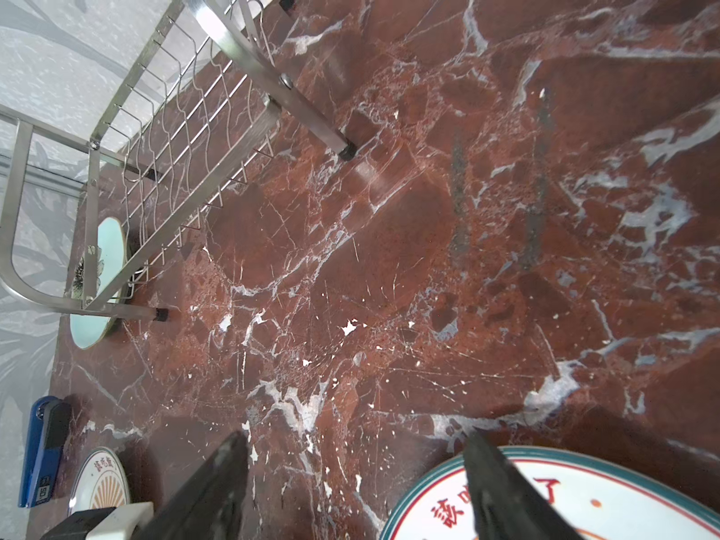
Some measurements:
[request] For this image, determine the depth of the spot at pixel column 332, row 484.
[reply] 0.222 m
[request] whether the spot at pixel column 585, row 421 is farther from the viewer than the spot at pixel column 405, row 62
[reply] No
[request] Does the camera see the spot at pixel column 581, row 353 at a greater distance than the spot at pixel column 306, row 314?
[reply] No
[request] Estimate depth: the spot at pixel column 629, row 235.
[reply] 0.160 m
[request] So is the spot at pixel column 634, row 90 further from the camera than 0.4 m, would you say?
[reply] No
